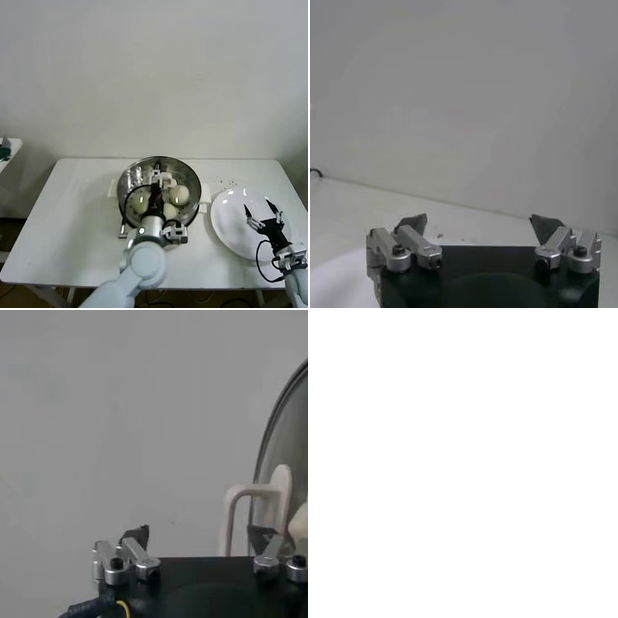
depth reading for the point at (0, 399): 59 centimeters.
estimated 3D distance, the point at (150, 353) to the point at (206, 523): 37 centimeters.
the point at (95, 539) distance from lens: 58 centimeters.
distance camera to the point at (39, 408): 58 centimeters.
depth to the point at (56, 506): 59 centimeters.
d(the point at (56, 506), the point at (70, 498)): 3 centimeters.
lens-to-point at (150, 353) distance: 56 centimeters.
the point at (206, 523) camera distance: 56 centimeters.
